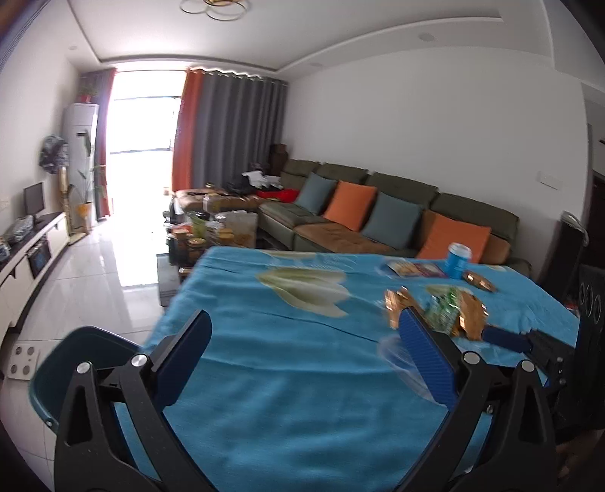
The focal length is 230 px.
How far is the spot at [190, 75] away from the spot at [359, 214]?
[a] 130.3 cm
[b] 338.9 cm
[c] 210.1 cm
b
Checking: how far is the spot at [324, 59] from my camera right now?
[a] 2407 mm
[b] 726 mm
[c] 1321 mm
a
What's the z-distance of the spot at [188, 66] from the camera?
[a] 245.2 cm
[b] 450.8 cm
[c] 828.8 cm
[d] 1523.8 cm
a
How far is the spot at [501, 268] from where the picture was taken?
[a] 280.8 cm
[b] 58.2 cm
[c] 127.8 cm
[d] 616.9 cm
b
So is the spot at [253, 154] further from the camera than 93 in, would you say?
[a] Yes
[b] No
a
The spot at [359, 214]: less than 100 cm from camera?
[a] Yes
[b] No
b
